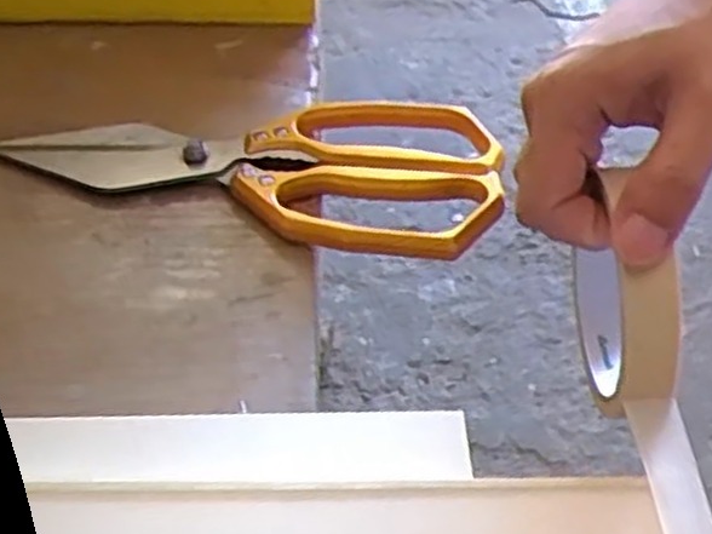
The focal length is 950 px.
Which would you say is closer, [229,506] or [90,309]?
[229,506]

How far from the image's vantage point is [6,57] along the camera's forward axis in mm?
498

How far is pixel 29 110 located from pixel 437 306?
3.329 feet

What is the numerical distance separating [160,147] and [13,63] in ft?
0.393

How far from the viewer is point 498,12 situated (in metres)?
2.066

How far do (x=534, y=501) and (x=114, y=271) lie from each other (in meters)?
0.190

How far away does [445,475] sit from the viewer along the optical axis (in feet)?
1.055

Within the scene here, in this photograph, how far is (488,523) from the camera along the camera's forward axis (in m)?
0.294

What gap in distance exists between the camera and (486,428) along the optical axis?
1.291 meters

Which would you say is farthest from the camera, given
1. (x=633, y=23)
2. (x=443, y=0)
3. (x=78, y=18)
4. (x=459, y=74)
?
(x=443, y=0)

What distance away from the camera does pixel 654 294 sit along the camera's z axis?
0.312 metres

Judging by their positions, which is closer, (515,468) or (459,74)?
(515,468)

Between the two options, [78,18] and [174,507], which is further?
[78,18]

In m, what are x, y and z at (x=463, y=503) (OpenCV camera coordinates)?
(0.033, 0.073, 0.297)

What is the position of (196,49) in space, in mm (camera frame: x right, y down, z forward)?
(-84, -116, 505)

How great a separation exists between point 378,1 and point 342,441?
189.2 centimetres

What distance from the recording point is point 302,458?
317 millimetres

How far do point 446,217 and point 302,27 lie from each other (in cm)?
110.6

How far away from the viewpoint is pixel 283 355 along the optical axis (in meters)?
0.356

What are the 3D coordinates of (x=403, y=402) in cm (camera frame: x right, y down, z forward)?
(6.8, 19.1, 134.3)

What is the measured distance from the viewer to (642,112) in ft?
1.060

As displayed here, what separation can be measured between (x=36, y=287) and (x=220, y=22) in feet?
0.664

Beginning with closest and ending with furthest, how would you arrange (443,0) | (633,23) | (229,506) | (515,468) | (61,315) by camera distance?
(229,506), (633,23), (61,315), (515,468), (443,0)
